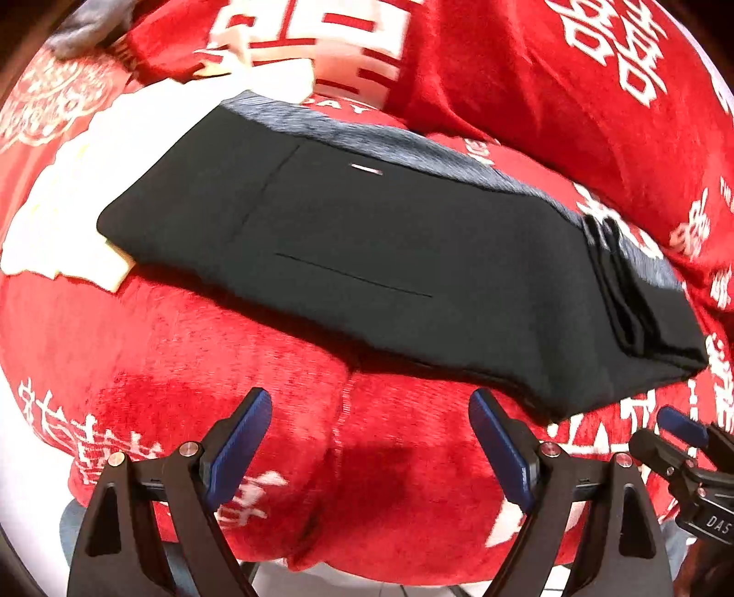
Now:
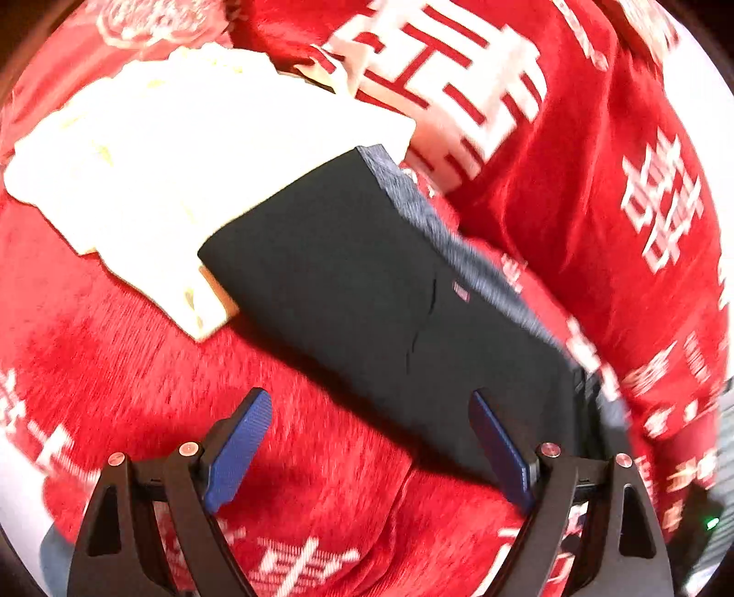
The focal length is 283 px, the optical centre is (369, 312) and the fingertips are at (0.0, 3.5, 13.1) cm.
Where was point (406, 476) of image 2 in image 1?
[343, 382]
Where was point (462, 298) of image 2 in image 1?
[375, 173]
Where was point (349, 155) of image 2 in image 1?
[214, 111]
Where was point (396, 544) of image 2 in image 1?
[343, 467]
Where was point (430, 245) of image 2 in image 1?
[318, 141]
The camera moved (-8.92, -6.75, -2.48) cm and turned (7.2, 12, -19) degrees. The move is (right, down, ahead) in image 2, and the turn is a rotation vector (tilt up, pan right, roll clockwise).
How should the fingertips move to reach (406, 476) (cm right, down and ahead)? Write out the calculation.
Match in image 1: (343, 382)
Lens distortion: large, but it mostly cancels out here
Corrected for the turn = (343, 382) rotated by (-7.2, -12, 19) degrees = (250, 401)
Disparity in x = 250 − 406 = -156 px
Pixels from centre = 250 − 369 = -119 px
Depth = (focal length × move right − pixels from centre × move ahead) / disparity = (283 × (-8.92) − (-119) × (-2.48)) / (-156) = (-2524.36 − 295.12) / (-156) = -2819.48 / (-156) = 18.1 cm
Right of the camera ≈ 2.7 cm
Down from the camera ≈ 12.0 cm
Offset = (right, down, depth) − fingertips = (2.7, 12.0, 18.1) − (0.0, 3.5, 13.1) = (2.7, 8.5, 5.0) cm
Would the fingertips close on that exact spot? no
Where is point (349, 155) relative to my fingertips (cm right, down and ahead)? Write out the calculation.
Match in image 1: (214, 111)
Lens distortion: too large to triangulate
Depth by eye ≈ 18.7 cm
Right of the camera ≈ -1.5 cm
Down from the camera ≈ -11.7 cm
Offset = (right, down, depth) − fingertips = (-1.5, -11.7, 18.7) − (0.0, 3.5, 13.1) = (-1.5, -15.2, 5.6) cm
Would the fingertips close on that exact spot? no
